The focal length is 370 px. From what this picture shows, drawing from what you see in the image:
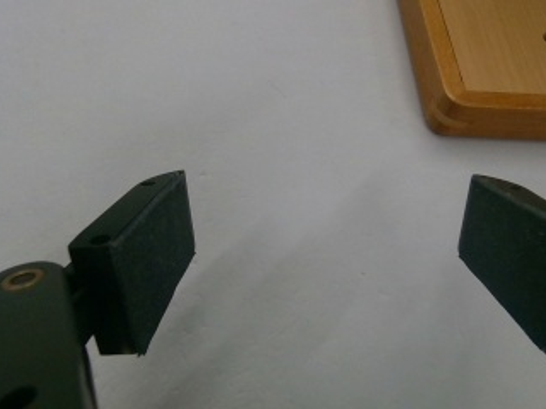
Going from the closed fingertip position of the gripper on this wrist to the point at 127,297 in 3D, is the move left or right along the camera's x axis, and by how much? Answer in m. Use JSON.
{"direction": "left", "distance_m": 0.041}

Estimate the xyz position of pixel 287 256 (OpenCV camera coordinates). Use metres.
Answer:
(0.005, 0.018, 0.131)

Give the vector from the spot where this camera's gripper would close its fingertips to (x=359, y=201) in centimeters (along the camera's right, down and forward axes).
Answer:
(2.0, 0.4, 3.4)

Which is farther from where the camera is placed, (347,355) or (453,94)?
(453,94)

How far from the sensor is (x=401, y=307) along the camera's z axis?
0.123 metres

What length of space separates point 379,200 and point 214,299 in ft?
0.234

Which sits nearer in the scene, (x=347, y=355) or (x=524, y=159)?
(x=347, y=355)

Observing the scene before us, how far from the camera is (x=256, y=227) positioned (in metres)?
0.136

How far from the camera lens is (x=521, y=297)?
0.078m

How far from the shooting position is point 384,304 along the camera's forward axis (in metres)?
0.124

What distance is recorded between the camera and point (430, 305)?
0.123 m

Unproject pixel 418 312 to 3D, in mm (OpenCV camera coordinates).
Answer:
(50, 37, 122)

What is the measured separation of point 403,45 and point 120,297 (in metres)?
0.175

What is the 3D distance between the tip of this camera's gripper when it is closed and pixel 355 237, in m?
0.037

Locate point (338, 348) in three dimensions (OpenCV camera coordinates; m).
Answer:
(0.021, 0.046, 0.117)

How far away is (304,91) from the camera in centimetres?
16.6

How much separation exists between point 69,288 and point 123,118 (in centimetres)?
10.4

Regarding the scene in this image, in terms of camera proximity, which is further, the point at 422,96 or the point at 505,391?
the point at 422,96

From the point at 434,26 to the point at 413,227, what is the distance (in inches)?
3.63

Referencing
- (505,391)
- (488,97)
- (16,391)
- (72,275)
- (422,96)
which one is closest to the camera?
(16,391)

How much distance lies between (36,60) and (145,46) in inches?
1.81

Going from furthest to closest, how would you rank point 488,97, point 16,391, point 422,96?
1. point 422,96
2. point 488,97
3. point 16,391

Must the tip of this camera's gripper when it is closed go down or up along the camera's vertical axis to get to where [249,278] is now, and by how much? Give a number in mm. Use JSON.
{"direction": "down", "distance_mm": 30}

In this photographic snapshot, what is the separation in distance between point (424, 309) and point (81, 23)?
7.69 inches

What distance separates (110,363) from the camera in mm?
115

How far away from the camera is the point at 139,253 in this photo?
2.98 inches

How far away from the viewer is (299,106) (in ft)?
0.530
